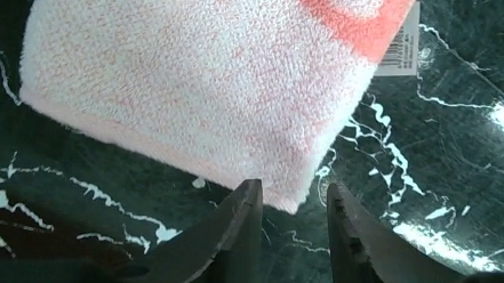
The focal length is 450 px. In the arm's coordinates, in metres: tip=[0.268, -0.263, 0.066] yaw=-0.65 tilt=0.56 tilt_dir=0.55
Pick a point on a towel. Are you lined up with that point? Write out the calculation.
Towel: pixel (223, 1)
Spot straight below the gripper: (282, 170)
Error right in the image ≈ -0.019 m
Error up in the image ≈ 0.061 m
Image right, in the arm's axes = (cos(yaw), sin(yaw)) = (cos(-0.65), sin(-0.65)) = (0.796, -0.605)
Image up, in the arm's axes = (-sin(yaw), cos(yaw)) = (0.605, 0.796)
Move = error right × image right + error up × image up = -0.019 × (0.796, -0.605) + 0.061 × (0.605, 0.796) = (0.022, 0.060) m
Goal = tip + move = (0.268, -0.263) + (0.022, 0.060) = (0.290, -0.203) m
Length of the move = √(0.022² + 0.060²) = 0.064 m
Lined up (within 0.02 m)? 0.064 ≥ 0.02, so no
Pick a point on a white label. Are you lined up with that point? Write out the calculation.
White label: pixel (398, 62)
Spot straight below the gripper: (282, 170)
Error right in the image ≈ 0.060 m
Error up in the image ≈ 0.034 m
Image right, in the arm's axes = (cos(yaw), sin(yaw)) = (cos(-0.65), sin(-0.65)) = (0.796, -0.605)
Image up, in the arm's axes = (-sin(yaw), cos(yaw)) = (0.605, 0.796)
Move = error right × image right + error up × image up = 0.060 × (0.796, -0.605) + 0.034 × (0.605, 0.796) = (0.068, -0.009) m
Goal = tip + move = (0.268, -0.263) + (0.068, -0.009) = (0.336, -0.272) m
Length of the move = √(0.068² + (-0.009)²) = 0.069 m
Lined up (within 0.02 m)? 0.069 ≥ 0.02, so no
